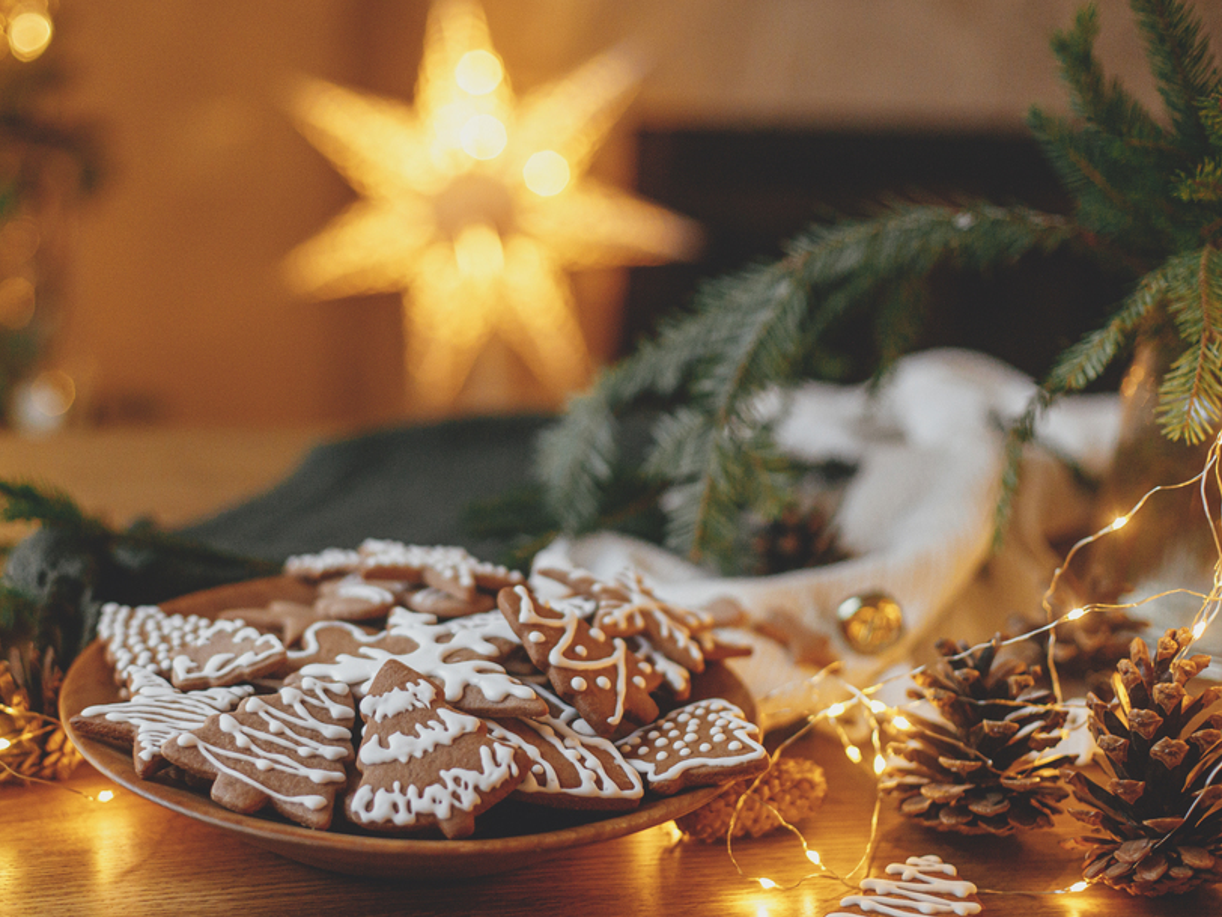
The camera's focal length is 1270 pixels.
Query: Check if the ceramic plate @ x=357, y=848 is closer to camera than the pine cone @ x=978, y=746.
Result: Yes
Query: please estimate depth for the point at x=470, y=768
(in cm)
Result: 41.4 centimetres
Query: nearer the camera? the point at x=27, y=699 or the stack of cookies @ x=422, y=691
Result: The stack of cookies @ x=422, y=691
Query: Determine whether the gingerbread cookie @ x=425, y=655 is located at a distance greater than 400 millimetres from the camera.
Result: Yes
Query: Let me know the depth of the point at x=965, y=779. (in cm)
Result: 48.8 centimetres
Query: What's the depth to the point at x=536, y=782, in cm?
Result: 41.9 centimetres
